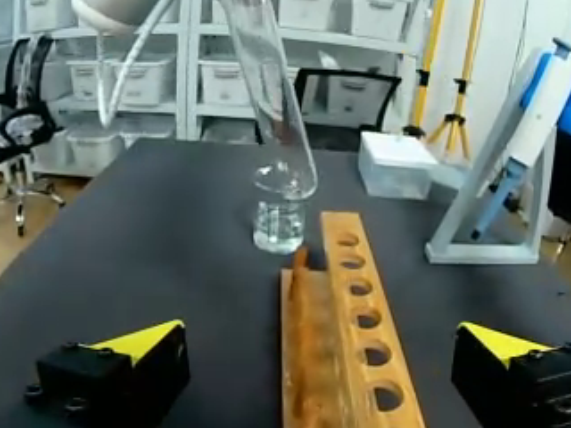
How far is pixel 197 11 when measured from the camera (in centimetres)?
160.9

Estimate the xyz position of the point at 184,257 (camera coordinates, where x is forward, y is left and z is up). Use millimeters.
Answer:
(406, 112, -49)

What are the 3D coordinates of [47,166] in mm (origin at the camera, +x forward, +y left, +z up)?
(2074, 1551, 282)

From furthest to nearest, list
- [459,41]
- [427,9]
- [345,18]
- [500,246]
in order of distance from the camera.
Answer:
1. [459,41]
2. [345,18]
3. [427,9]
4. [500,246]

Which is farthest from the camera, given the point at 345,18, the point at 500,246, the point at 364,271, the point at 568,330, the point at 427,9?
the point at 345,18

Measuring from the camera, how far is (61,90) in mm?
1862

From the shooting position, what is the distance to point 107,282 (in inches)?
13.99

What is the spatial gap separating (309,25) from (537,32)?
5.403 ft

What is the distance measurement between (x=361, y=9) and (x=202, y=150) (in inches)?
51.97

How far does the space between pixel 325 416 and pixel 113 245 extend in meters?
0.31

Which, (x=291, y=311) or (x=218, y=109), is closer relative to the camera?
(x=291, y=311)

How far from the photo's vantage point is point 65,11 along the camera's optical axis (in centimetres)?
162.8

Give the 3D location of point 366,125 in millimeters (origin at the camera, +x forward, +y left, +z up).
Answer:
(1759, -389, 428)

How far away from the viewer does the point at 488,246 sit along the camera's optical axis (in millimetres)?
429

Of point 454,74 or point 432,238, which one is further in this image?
point 454,74

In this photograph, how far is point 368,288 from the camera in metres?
0.25

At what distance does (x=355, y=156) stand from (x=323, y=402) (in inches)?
21.79

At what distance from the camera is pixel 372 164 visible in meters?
0.56

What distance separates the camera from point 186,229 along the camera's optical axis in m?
0.46

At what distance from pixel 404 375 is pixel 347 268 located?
10.1 cm

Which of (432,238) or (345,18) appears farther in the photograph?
(345,18)

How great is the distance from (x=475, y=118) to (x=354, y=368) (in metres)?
2.49

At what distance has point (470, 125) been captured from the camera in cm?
225.9
